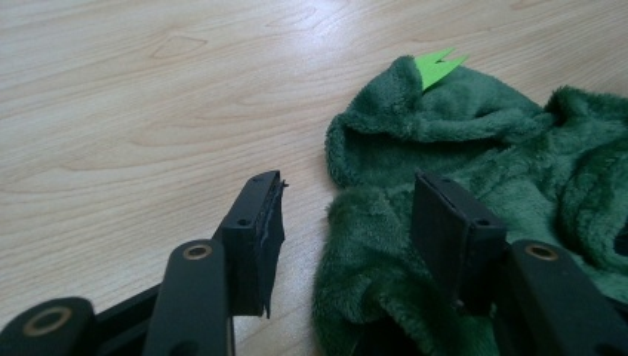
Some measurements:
Operator: Let me check the distance from point (68, 30) to the cloth at (474, 171). Measure in millimetres.
Robot: 223 millimetres
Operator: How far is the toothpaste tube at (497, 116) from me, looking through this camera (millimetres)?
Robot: This image doesn't seem to have a toothpaste tube in it.
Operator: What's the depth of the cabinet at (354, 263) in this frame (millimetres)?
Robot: No cabinet in view, so I can't say.
Operator: Let me know the depth of point (476, 101). Measure in millimetres.
Robot: 144 millimetres
